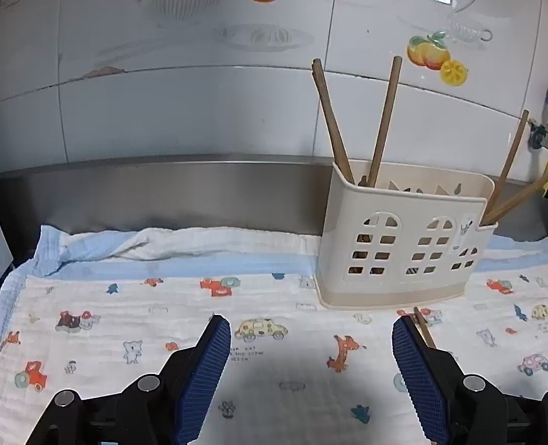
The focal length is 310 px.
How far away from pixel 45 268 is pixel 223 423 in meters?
0.306

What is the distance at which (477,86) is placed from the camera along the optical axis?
1.108 ft

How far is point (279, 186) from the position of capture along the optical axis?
1.209 ft

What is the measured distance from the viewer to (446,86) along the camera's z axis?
340mm

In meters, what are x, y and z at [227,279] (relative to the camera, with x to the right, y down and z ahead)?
(-0.053, 0.064, 0.345)

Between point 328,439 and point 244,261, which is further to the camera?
point 244,261

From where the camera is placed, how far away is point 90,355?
24.0 centimetres

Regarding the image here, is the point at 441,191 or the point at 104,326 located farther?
the point at 441,191

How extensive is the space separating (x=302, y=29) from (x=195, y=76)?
0.425ft

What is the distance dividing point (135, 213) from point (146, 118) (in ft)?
0.385

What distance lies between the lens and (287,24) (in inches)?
11.66

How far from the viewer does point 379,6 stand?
28.5 centimetres

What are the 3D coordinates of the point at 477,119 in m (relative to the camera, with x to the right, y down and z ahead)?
(0.291, -0.157, 0.365)

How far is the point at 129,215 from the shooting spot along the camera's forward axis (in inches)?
14.51

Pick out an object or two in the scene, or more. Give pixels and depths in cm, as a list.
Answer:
- holder (404, 244): 27.2 cm

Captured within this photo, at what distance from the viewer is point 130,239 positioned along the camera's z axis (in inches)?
14.11

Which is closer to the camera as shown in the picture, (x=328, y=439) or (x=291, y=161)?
(x=328, y=439)

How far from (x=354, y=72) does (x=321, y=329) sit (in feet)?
0.954
